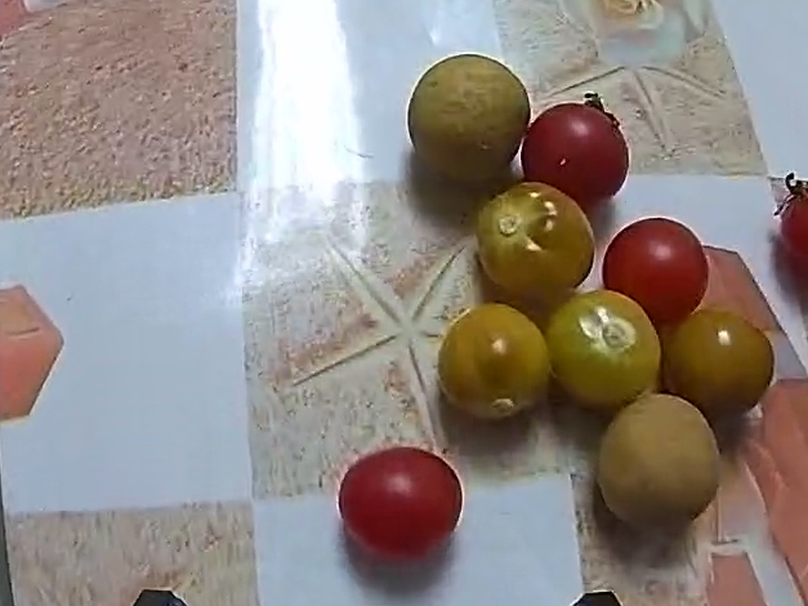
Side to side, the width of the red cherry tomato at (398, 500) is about 2.2 cm.
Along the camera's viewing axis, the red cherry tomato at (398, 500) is 14.0 cm out.
